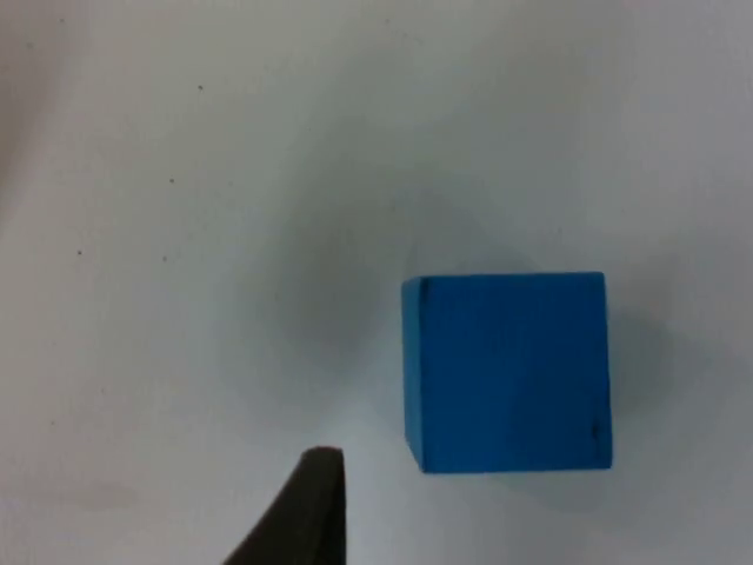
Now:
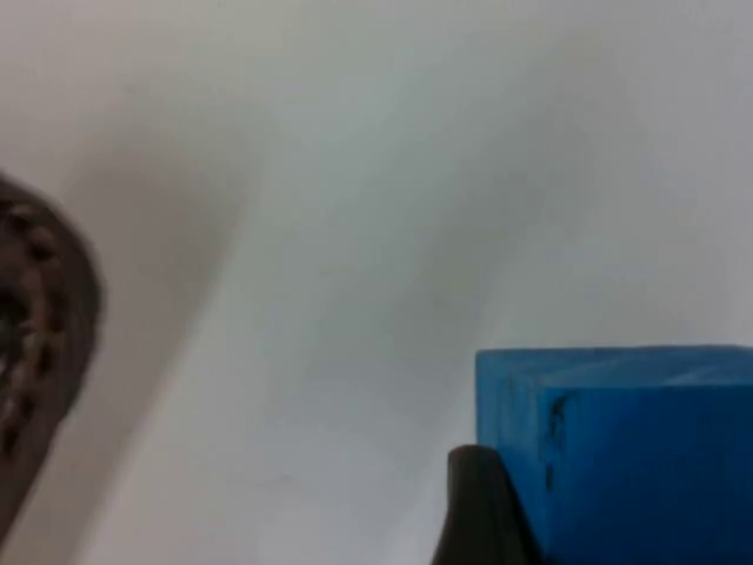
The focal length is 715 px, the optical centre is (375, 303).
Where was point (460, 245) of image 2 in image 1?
[369, 153]
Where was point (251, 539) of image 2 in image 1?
out of view
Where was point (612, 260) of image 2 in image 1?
[588, 178]
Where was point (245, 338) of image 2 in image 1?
[40, 292]
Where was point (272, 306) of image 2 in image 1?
[82, 244]
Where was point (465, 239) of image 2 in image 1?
[376, 144]
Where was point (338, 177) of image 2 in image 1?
[181, 41]
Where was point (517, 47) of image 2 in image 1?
out of view
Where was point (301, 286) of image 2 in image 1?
[127, 213]
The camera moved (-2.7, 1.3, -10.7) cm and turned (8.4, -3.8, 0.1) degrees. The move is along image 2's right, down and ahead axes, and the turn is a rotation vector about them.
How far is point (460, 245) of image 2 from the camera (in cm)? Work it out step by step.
In image 1: (369, 153)
Lens distortion: small
Without the rotation = (369, 153) rotated by (-8.4, 3.8, -0.1) degrees = (416, 260)
Shift in x = 416 - 460 = -44 px
Pixels from centre = 416 - 375 = 41 px
Depth = (focal length * move right - pixels from centre * move ahead) / shift = (715 * (-2.7) - 41 * (-10.7)) / (-44) = (-1930.5 - (-438.7)) / (-44) = -1491.8 / (-44) = 33.9 cm
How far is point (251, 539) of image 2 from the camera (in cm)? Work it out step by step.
In image 1: out of view, so can't triangulate
Estimated depth ≈ 31.8 cm
